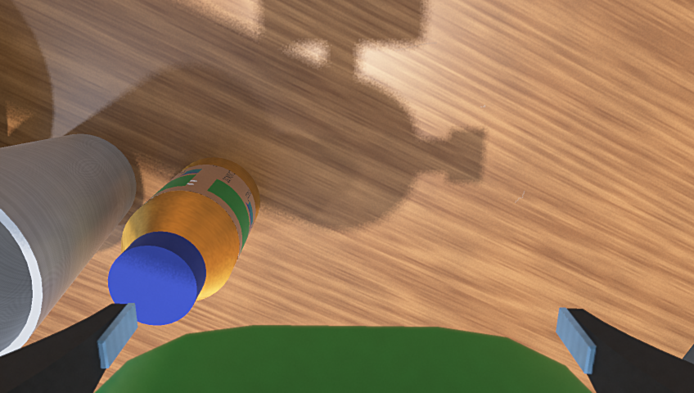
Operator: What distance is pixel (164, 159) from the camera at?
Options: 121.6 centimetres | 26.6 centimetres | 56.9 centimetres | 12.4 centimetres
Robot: 26.6 centimetres
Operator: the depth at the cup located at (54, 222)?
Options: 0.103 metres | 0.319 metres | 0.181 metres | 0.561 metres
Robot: 0.181 metres
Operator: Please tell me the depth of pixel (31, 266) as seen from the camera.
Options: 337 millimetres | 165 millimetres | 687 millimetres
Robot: 165 millimetres
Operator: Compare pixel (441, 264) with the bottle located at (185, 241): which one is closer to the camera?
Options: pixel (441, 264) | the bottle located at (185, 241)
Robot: the bottle located at (185, 241)
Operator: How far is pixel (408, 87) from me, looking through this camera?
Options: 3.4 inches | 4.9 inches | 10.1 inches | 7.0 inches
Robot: 10.1 inches
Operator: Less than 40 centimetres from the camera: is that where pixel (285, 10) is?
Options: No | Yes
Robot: Yes
